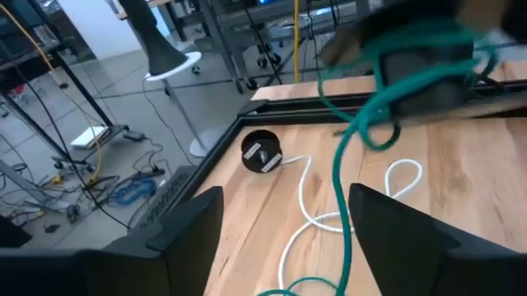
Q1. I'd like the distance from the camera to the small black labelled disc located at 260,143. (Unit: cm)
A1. 42.8 centimetres.

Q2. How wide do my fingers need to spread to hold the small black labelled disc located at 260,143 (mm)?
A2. 63 millimetres.

